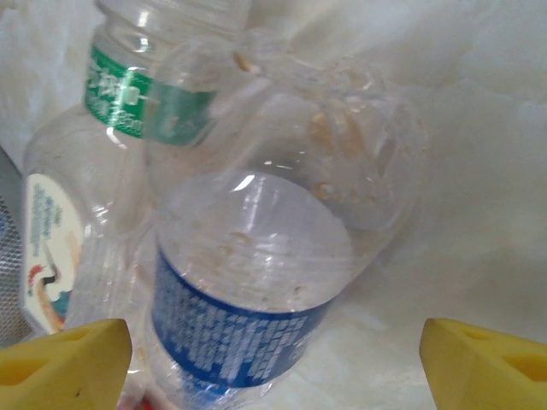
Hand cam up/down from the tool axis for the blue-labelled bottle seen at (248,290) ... up
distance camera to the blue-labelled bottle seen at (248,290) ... 3.0 inches
